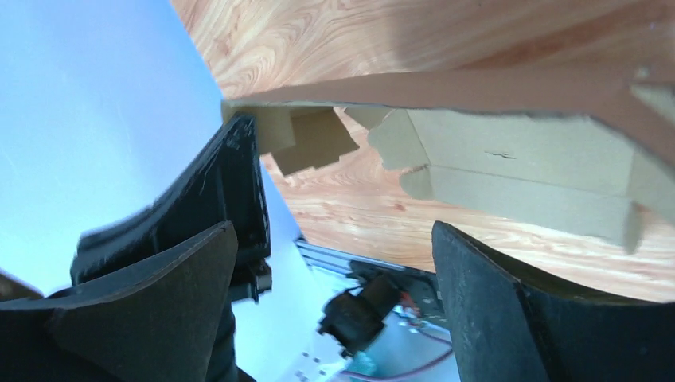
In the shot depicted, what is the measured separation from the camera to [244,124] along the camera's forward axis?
0.205 meters

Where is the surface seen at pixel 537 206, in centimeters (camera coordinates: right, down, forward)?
(19.2, 1.6, 31.9)

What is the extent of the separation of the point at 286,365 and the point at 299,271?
22.6 centimetres

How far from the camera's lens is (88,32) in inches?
23.58

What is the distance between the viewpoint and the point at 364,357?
3.090 feet

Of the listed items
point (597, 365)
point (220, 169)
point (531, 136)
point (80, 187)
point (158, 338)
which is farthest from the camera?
point (80, 187)

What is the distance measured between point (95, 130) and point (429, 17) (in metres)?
0.598

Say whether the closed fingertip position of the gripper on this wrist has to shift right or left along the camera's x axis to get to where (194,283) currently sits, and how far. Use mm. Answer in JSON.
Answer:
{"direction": "left", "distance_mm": 37}

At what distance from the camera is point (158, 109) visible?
0.661 metres

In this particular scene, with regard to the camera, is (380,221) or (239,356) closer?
(380,221)

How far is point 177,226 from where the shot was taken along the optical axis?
0.621 feet

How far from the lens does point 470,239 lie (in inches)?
4.70

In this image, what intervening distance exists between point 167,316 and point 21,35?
713 mm

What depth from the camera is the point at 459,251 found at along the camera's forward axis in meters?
0.113

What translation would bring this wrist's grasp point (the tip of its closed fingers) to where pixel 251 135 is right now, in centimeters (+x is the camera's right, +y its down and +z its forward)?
(-4.4, -5.0, 5.8)

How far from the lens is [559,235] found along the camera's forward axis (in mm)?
322

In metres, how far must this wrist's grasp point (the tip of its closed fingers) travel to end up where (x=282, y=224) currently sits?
0.686

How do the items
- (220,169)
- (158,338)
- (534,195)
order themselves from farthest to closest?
1. (534,195)
2. (220,169)
3. (158,338)

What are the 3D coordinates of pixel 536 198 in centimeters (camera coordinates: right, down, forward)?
(18.9, 0.9, 31.6)

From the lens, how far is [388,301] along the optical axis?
562 millimetres

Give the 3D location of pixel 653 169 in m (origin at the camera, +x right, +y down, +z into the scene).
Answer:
(0.224, -0.014, 0.237)

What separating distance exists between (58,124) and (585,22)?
727 millimetres

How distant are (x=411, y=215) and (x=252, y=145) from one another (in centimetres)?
30.5

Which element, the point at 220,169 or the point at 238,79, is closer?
the point at 220,169

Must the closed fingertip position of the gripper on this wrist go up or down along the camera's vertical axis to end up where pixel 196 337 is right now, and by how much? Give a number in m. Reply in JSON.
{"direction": "down", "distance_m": 0.028}

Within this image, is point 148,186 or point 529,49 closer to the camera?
point 529,49

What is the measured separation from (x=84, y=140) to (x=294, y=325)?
59.5cm
